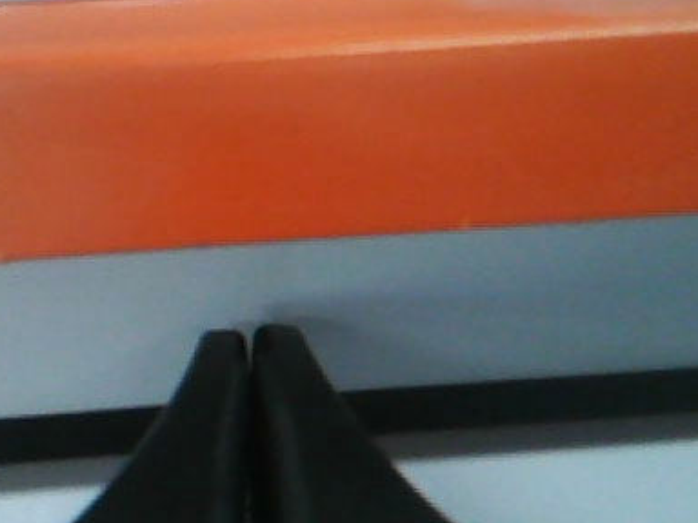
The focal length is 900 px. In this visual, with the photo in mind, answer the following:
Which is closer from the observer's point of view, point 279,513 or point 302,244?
point 279,513

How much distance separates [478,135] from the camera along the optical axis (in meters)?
0.100

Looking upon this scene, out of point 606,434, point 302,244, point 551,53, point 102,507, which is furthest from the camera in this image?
point 606,434

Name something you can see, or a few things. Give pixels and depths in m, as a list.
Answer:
- orange bar (269,117): 0.096 m

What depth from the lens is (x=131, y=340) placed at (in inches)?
5.11

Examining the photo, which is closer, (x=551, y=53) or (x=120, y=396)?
(x=551, y=53)

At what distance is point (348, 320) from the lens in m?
0.132

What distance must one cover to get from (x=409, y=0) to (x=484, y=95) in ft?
0.045

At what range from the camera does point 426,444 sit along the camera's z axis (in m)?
0.139

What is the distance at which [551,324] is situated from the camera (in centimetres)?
13.8

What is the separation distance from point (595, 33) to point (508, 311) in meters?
0.050

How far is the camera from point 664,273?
13.6 cm

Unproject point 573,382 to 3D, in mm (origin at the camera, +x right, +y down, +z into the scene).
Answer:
(33, 18, 142)

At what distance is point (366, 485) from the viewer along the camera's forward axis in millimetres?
82

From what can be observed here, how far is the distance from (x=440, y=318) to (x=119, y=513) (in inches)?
2.70

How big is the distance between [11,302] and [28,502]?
0.093ft

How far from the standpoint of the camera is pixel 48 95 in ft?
0.302

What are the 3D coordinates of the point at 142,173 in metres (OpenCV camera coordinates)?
(-0.023, -0.010, 0.096)
